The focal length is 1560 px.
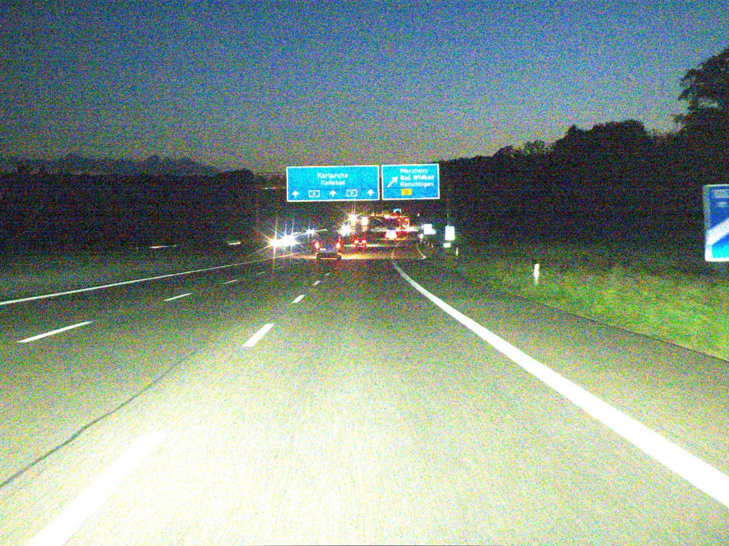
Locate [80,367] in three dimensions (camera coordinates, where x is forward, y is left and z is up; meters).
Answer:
(19.04, 3.46, -1.15)

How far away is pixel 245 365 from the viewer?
19.4 m

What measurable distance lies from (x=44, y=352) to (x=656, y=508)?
13.7m

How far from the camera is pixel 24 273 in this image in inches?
1785

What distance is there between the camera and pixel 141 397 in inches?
610

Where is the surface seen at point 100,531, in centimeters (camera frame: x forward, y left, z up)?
(826, 139, -136)

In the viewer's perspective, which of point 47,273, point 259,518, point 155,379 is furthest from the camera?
point 47,273

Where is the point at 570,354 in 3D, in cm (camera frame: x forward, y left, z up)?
(2242, -296, -116)

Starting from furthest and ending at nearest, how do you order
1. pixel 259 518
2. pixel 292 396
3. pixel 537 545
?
pixel 292 396, pixel 259 518, pixel 537 545

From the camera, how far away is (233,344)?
77.0 feet

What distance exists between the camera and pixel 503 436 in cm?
1264

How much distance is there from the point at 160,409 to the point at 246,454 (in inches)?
122

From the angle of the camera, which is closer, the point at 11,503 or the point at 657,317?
the point at 11,503

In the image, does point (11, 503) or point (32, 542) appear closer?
point (32, 542)

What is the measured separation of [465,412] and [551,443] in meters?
2.34

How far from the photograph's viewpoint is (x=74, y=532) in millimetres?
8258

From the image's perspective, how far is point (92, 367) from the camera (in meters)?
19.1

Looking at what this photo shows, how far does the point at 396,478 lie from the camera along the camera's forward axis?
10.1 metres

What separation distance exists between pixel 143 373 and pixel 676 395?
6.22 metres

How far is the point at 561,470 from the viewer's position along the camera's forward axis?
424 inches

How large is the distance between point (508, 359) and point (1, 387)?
24.3ft

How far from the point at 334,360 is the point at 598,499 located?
11246 millimetres

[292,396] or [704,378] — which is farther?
[704,378]
